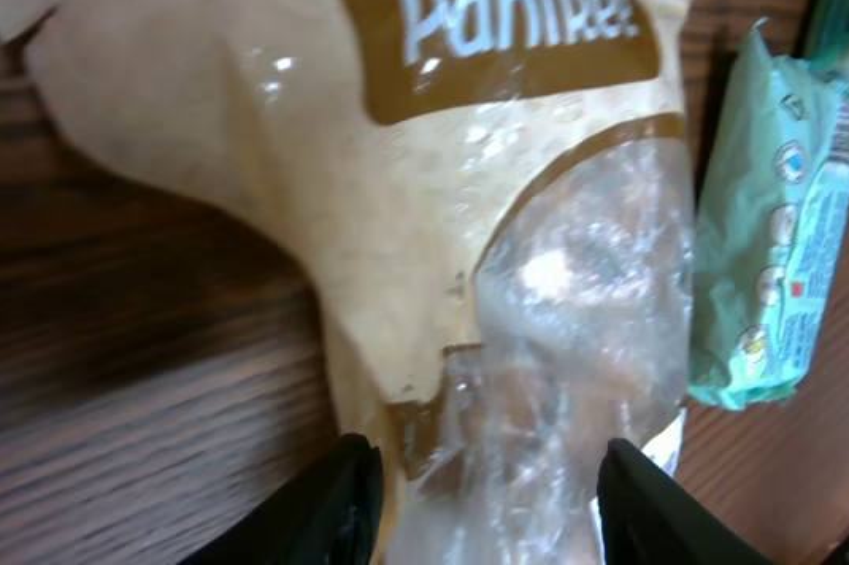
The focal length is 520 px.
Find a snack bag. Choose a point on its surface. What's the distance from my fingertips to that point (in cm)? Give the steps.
Where the fingertips would meet: pixel (477, 463), depth ≈ 9.5 cm
Snack bag: pixel (786, 159), depth ≈ 15.8 cm
Forward = object depth - fingertip depth = 15.8 - 9.5 = 6.3 cm
Right of the fingertips ≈ 9.5 cm
Down from the fingertips ≈ -7.1 cm
Distance = √(forward² + right² + down²) = √(6.3² + 9.5² + (-7.1)²) = 13.4 cm
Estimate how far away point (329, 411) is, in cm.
12.5
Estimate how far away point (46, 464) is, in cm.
9.6
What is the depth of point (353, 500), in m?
0.085
